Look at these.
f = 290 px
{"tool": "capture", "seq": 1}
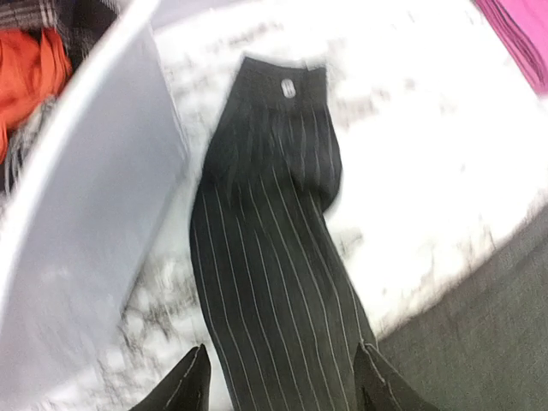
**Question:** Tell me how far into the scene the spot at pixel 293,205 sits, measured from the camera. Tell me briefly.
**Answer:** 23.7 centimetres.

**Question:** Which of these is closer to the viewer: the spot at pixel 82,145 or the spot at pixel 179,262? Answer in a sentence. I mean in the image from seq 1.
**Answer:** It looks like the spot at pixel 82,145 is nearer.

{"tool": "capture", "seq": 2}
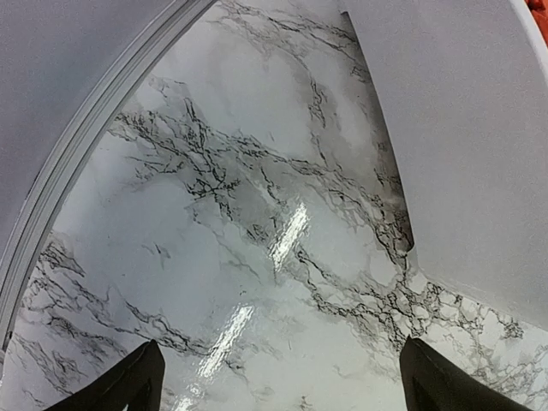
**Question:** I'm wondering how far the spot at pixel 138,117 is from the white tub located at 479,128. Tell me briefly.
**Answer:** ~22.7 centimetres

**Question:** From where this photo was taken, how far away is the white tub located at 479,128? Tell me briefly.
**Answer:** About 12.4 centimetres.

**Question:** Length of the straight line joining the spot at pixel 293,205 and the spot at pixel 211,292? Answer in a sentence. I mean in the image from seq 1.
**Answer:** They're about 9.7 centimetres apart.

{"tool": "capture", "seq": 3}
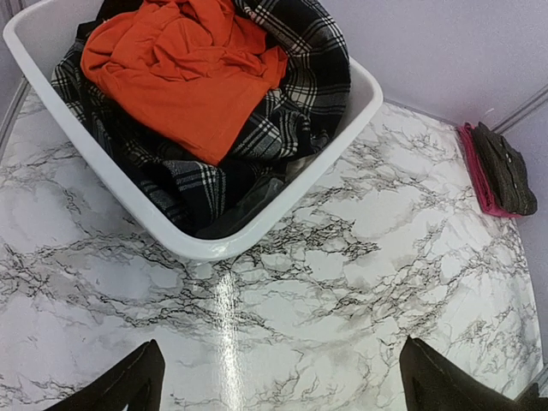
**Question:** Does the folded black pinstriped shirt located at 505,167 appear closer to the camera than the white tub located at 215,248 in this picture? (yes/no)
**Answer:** no

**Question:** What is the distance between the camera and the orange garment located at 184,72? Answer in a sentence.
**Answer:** The camera is 23.2 centimetres from the orange garment located at 184,72.

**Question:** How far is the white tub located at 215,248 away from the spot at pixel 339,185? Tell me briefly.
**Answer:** Just about 30.6 centimetres.

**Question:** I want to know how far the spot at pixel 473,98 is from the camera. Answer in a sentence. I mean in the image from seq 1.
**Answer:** The spot at pixel 473,98 sits about 27.5 centimetres away.

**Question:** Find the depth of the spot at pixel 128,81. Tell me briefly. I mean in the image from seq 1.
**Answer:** Somewhere near 10.9 centimetres.

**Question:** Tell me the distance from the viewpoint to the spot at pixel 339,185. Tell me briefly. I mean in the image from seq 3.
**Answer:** Somewhere near 43.0 centimetres.

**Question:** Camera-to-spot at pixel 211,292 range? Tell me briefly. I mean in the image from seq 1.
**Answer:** Approximately 22.3 centimetres.

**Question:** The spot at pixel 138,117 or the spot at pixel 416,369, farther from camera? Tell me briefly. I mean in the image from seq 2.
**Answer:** the spot at pixel 138,117

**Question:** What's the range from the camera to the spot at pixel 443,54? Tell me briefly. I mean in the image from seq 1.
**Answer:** 28.9 centimetres from the camera.

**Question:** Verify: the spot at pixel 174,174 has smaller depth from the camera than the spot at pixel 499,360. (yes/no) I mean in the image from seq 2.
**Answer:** yes

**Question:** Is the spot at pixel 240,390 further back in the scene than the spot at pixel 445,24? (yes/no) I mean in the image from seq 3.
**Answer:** no

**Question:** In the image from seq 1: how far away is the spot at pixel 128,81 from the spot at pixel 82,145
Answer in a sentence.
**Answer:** It comes to 3.6 centimetres.

